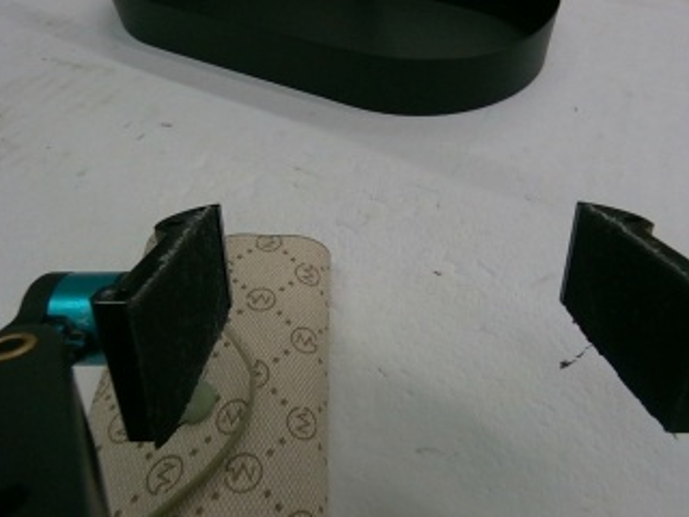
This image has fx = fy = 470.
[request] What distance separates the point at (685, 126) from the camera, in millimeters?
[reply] 215 millimeters
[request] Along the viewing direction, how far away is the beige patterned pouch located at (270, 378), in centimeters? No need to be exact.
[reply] 12 centimeters
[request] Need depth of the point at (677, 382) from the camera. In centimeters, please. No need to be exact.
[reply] 7 centimeters
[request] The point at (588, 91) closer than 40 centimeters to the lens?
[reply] Yep
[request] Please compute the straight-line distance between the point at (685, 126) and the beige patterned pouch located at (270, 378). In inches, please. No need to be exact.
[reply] 9 inches
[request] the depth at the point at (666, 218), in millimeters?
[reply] 177 millimeters
